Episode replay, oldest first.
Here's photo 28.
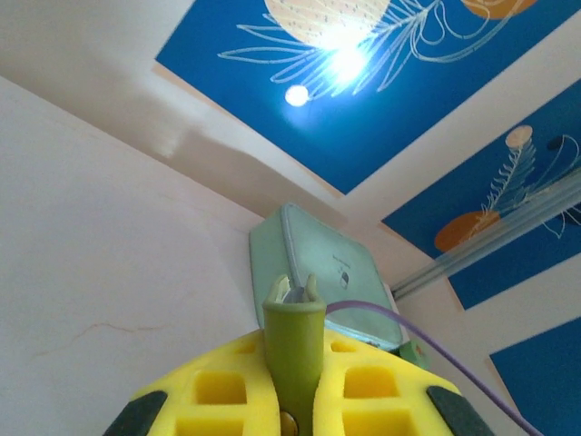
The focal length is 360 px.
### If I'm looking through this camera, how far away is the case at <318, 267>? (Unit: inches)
21.5 inches

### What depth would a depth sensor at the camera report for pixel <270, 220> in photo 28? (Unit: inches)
23.3 inches

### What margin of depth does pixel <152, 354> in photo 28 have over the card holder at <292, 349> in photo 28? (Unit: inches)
11.8 inches

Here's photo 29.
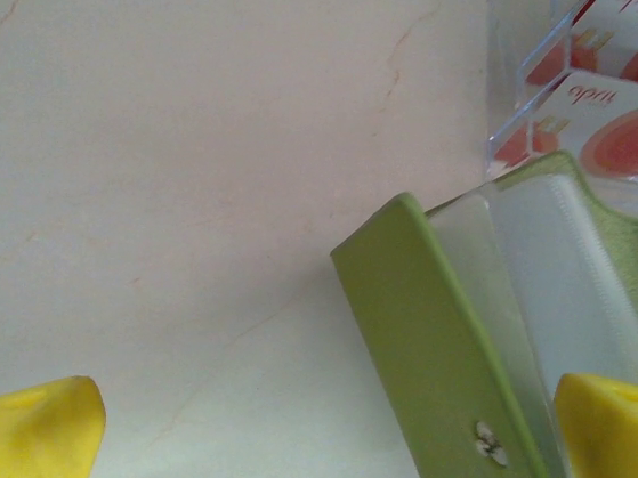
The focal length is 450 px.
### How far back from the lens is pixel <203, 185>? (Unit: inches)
7.2 inches

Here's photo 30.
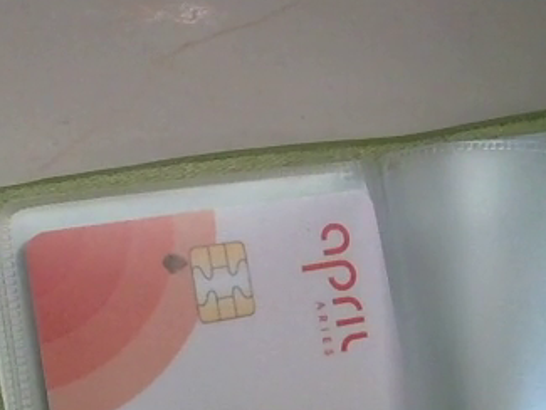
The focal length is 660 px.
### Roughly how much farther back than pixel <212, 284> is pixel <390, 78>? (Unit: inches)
1.4 inches

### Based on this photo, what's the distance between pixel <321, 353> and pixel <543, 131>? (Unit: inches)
2.7 inches

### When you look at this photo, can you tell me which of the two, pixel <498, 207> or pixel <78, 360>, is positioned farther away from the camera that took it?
Pixel <498, 207>

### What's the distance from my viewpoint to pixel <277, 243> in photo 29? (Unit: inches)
7.3 inches

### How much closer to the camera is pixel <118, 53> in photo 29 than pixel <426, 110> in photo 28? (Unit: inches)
16.6 inches

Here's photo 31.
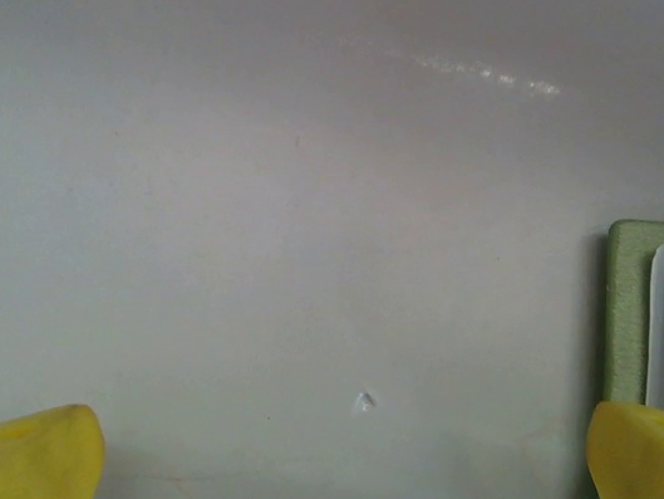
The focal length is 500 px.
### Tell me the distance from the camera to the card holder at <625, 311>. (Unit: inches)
4.7 inches

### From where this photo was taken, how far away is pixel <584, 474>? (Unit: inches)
4.8 inches

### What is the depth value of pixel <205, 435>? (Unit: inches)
4.7 inches

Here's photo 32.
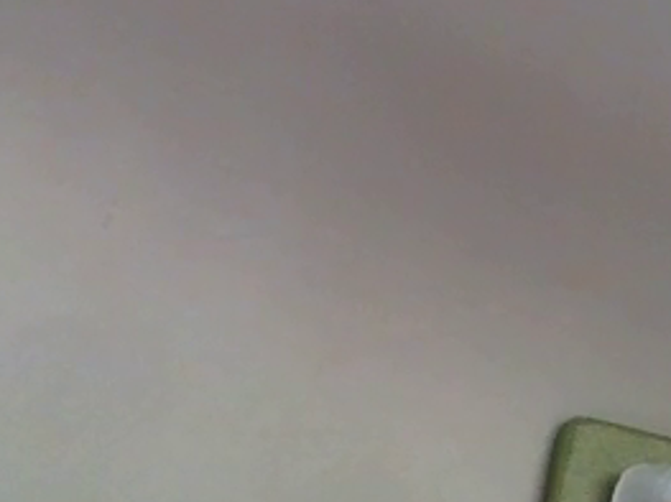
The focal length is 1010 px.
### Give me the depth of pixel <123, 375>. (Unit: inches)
5.7 inches

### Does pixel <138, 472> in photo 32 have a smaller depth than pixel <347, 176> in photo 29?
Yes

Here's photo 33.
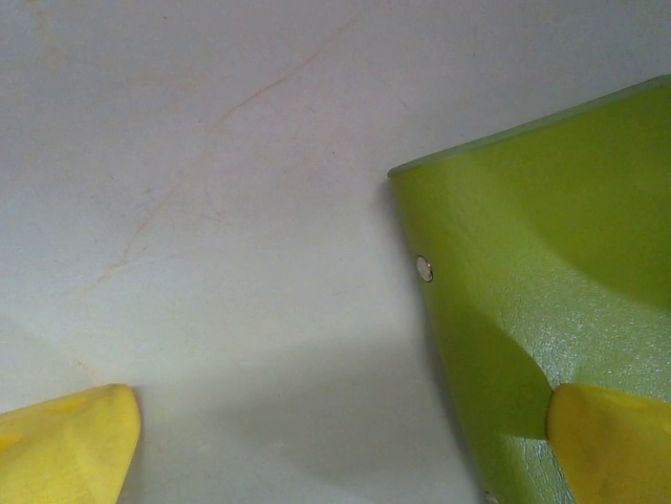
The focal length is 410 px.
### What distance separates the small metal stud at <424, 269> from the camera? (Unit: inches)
3.5 inches

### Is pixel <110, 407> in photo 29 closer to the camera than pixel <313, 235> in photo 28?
Yes

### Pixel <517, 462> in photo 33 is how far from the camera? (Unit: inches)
3.6 inches

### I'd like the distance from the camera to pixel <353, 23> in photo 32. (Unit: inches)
6.4 inches

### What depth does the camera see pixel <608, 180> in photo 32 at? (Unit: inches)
6.7 inches

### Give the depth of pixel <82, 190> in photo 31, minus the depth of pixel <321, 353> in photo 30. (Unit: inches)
0.9 inches

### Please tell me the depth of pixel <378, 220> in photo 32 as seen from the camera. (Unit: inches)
6.2 inches

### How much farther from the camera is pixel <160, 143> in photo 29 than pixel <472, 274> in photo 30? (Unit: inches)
2.7 inches

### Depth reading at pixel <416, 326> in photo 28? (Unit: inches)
35.7 inches

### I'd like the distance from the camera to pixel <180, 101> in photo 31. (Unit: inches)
4.9 inches

